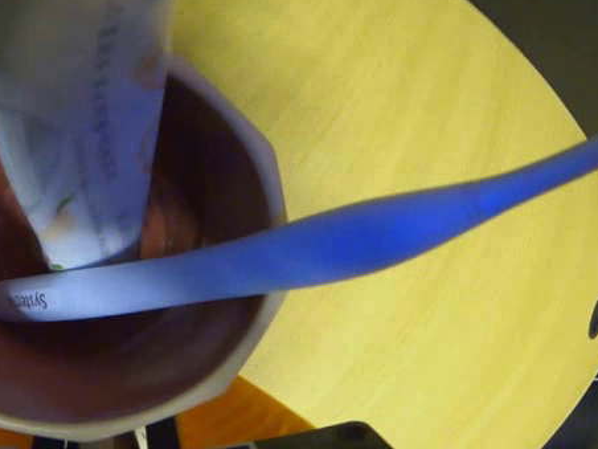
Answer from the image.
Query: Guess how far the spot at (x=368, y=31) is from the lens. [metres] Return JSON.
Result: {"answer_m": 0.254}
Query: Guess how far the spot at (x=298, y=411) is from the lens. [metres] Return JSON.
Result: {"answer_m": 0.206}
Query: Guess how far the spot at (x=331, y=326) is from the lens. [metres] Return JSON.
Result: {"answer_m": 0.217}
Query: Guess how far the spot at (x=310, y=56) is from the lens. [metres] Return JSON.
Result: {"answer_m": 0.232}
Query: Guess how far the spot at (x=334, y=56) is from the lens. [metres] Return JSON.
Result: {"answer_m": 0.238}
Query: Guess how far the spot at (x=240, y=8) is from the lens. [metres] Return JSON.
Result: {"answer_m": 0.219}
